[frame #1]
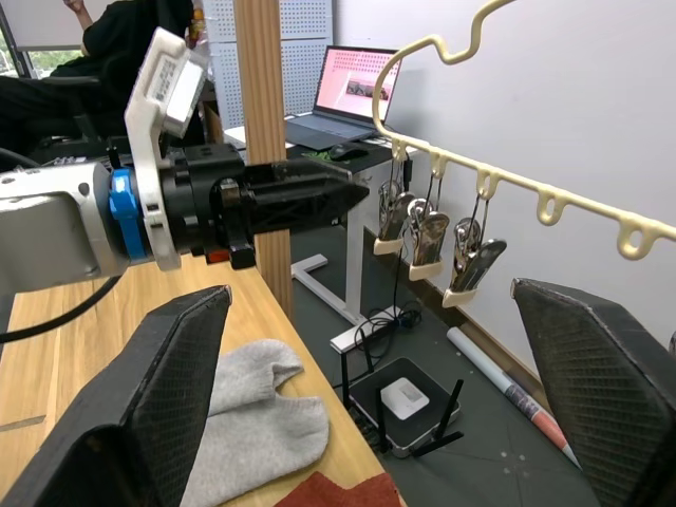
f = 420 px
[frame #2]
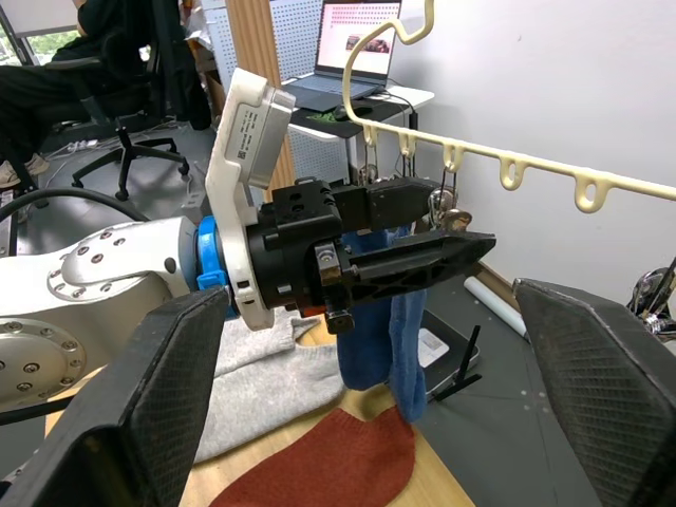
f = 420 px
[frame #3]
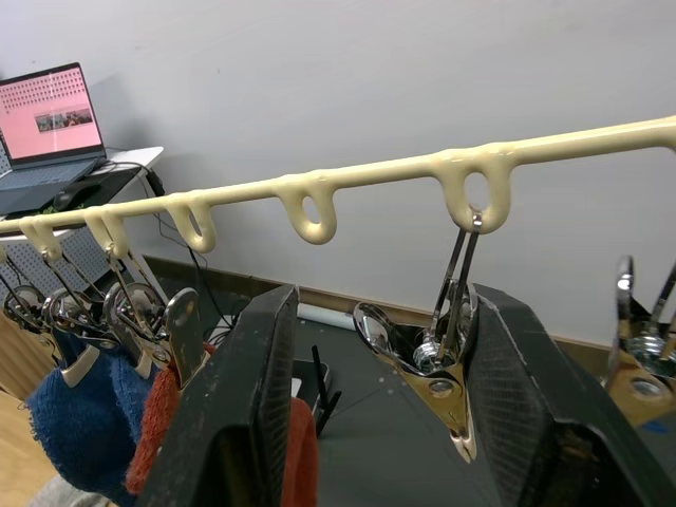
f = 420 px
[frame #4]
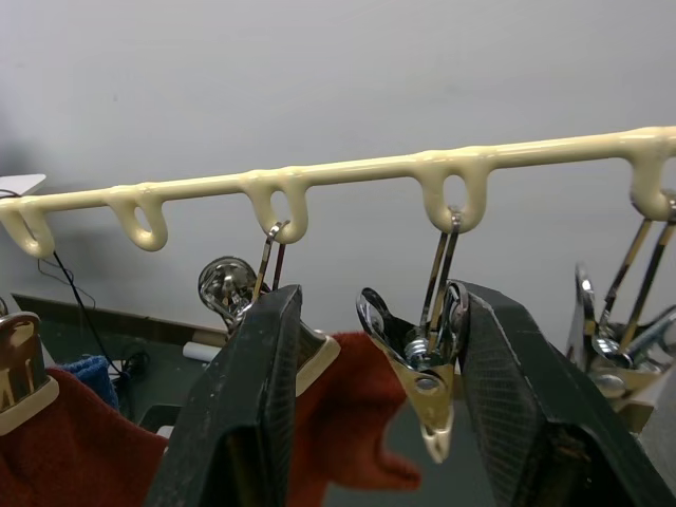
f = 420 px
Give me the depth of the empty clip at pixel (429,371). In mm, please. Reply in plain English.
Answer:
That's 104 mm.
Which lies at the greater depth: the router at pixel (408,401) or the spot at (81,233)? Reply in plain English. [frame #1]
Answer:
The router at pixel (408,401) is the more distant one.
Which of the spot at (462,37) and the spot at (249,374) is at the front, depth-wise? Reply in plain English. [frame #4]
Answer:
The spot at (249,374) is nearer.
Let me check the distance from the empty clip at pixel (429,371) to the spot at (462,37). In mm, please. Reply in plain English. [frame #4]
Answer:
Around 699 mm.
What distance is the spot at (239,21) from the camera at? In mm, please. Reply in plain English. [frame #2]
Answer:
Close to 457 mm.
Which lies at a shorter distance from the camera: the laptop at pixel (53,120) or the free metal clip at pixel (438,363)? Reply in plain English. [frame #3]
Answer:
Pretty sure it's the free metal clip.
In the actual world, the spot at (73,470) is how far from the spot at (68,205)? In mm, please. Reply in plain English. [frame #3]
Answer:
~842 mm
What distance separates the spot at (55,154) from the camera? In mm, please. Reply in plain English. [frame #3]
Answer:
Depth: 1065 mm.
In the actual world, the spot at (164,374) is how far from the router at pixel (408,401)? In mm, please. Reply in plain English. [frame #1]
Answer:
roughly 1075 mm
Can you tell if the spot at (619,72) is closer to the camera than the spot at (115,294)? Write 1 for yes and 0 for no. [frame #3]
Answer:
0
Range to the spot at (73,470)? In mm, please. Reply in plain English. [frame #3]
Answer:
Close to 182 mm.
